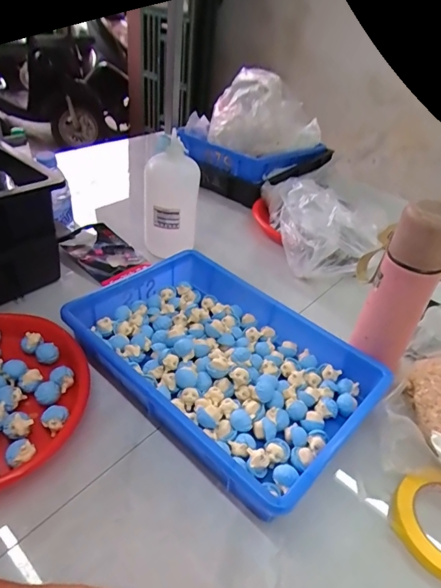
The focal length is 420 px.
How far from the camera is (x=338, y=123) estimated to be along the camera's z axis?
1.593m

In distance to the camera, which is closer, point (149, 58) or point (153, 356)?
point (153, 356)

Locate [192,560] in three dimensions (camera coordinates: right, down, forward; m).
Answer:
(-0.026, 0.245, 0.381)

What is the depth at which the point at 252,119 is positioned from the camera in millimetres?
933

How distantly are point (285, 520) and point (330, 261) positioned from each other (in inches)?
18.15

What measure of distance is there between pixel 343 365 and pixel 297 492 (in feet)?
0.676

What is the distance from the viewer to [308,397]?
51.9 cm

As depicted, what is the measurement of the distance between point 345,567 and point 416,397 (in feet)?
0.757

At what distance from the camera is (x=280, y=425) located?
1.579 ft

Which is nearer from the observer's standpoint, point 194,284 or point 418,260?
point 418,260

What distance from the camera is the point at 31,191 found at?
1.775ft

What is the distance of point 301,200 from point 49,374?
0.492 meters

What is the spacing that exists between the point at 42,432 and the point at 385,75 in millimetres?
1981

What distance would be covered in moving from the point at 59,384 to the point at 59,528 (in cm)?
15.8

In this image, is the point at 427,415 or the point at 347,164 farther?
the point at 347,164

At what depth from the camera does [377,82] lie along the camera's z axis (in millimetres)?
1840

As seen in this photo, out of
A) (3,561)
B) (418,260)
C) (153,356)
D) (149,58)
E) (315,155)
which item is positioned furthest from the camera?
(149,58)

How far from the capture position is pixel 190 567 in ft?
1.239

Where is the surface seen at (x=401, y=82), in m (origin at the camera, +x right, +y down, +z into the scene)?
(0.782, -0.918, 1.797)

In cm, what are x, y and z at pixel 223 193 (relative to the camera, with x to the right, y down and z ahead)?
(0.7, -23.7, 97.8)

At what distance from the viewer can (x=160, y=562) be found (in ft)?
1.243

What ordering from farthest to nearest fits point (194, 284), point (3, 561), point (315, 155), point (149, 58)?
point (149, 58), point (315, 155), point (194, 284), point (3, 561)

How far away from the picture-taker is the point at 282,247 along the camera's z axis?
75.6 cm
